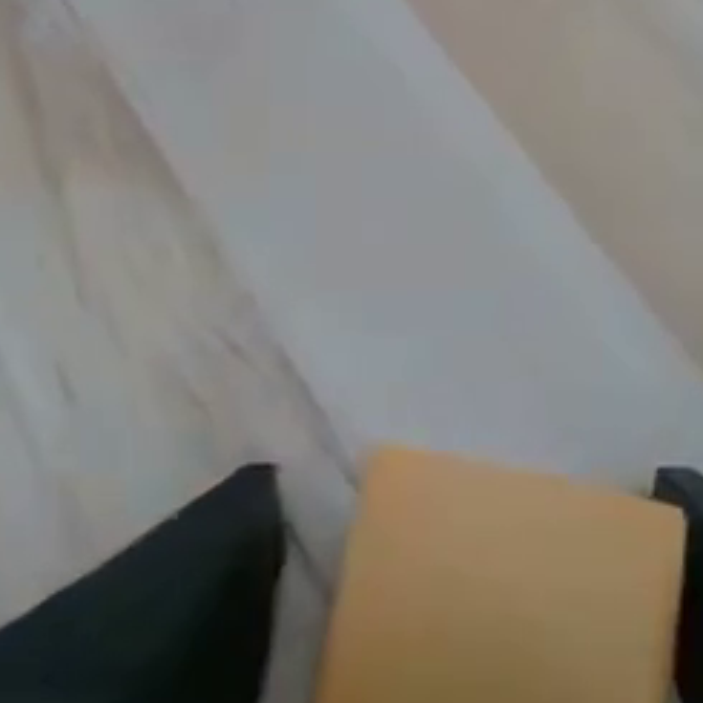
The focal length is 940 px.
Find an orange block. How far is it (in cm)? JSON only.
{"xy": [497, 649], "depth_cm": 7.3}
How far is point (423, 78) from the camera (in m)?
0.13
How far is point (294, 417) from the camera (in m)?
0.11
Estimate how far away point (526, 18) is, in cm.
13.3
